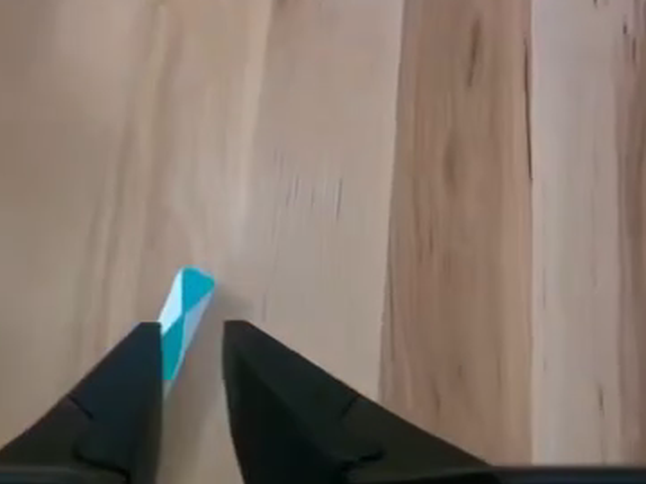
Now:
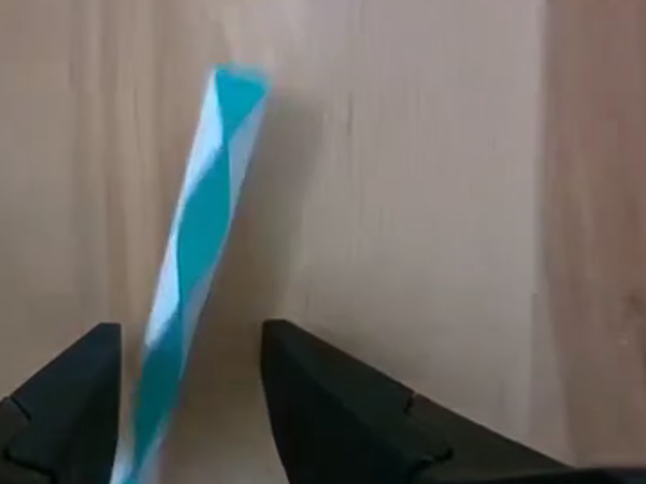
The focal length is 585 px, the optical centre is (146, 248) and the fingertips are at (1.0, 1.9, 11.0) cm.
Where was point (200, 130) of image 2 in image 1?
[167, 306]
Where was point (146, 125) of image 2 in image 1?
[130, 298]
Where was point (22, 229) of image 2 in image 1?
[32, 351]
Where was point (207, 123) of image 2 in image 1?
[173, 301]
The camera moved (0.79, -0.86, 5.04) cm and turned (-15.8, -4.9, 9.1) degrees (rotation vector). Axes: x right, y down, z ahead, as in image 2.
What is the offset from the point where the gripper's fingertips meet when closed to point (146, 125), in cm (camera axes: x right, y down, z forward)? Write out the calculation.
Same point in image 1: (130, 298)
Lens distortion: small
With the camera's turn undone = (130, 298) rotated by (15.8, 4.9, -9.1) degrees = (176, 134)
Parallax in x = 176 − 146 = 30 px
Pixels from centre = 176 − 146 = 30 px
Depth = (focal length × move right − pixels from centre × move ahead) / parallax = (585 × 0.79 − 30 × 5.04) / 30 = (462.15 − 151.2) / 30 = 310.95 / 30 = 10.4 cm
Right of the camera = (x − centre x) × depth / focal length = (146 − 146) × 10.4 / 585 = 0.0 cm
Down from the camera = (y − centre y) × depth / focal length = (125 − 248) × 10.4 / 585 = -2.2 cm
From the fingertips = (right, down, depth) − fingertips = (0.0, -2.2, 10.4) − (1.0, 1.9, 11.0) = (-1.0, -4.1, -0.6) cm
Would closing now pinch that exact spot? no
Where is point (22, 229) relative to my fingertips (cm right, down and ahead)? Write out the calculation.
Same point in image 1: (32, 351)
Lens distortion: small
With the camera's turn undone = (32, 351) rotated by (15.8, 4.9, -9.1) degrees = (89, 201)
Parallax in x = 89 − 22 = 67 px
Pixels from centre = 89 − 146 = -57 px
Depth = (focal length × move right − pixels from centre × move ahead) / parallax = (585 × 0.79 − (-57) × 5.04) / 67 = (462.15 − (-287.28)) / 67 = 749.43 / 67 = 11.2 cm
Right of the camera = (x − centre x) × depth / focal length = (22 − 146) × 11.2 / 585 = -2.4 cm
Down from the camera = (y − centre y) × depth / focal length = (229 − 248) × 11.2 / 585 = -0.4 cm
From the fingertips = (right, down, depth) − fingertips = (-2.4, -0.4, 11.2) − (1.0, 1.9, 11.0) = (-3.4, -2.3, 0.2) cm
Would closing now pinch that exact spot? no
